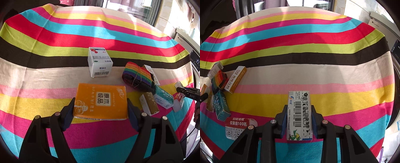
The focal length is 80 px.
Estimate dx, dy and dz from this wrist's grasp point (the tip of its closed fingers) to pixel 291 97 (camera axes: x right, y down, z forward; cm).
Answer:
(-1.0, -2.1, -1.9)

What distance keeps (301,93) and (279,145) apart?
8.8cm

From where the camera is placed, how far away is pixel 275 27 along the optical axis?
0.242 m

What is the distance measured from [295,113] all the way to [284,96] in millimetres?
49

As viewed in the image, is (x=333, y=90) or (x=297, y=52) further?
(x=297, y=52)

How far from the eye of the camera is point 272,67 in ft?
0.576

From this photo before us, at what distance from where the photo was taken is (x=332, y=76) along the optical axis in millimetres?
164

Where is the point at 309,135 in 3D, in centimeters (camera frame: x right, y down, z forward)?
(1.3, 5.8, 7.8)

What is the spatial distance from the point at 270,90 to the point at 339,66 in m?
0.179

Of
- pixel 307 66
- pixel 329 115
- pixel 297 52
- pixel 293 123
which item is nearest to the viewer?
pixel 293 123

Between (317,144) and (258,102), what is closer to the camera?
(317,144)

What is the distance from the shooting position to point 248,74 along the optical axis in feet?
0.534

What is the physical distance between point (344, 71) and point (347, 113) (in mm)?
109

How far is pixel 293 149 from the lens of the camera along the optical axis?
8.7 centimetres

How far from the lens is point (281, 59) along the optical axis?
190mm

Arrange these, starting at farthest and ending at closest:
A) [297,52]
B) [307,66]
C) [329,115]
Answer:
[297,52], [307,66], [329,115]

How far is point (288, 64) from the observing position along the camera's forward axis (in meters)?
0.180

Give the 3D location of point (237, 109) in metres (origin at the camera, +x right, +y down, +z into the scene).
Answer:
(-0.123, 0.046, 0.115)

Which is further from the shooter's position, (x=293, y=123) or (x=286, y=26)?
(x=286, y=26)

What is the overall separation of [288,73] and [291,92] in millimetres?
65

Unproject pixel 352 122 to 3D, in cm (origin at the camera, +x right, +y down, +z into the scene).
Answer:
(10.4, 6.7, 10.8)

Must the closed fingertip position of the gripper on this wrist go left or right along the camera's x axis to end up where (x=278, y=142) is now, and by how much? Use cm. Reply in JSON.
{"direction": "left", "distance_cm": 3.1}

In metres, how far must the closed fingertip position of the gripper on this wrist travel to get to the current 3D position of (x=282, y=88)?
0.048

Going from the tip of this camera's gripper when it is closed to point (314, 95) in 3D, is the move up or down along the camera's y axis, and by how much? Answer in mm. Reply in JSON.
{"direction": "up", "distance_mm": 20}

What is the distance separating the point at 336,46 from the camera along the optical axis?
7.89 inches

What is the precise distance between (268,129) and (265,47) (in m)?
0.249

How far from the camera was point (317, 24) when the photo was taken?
230 mm
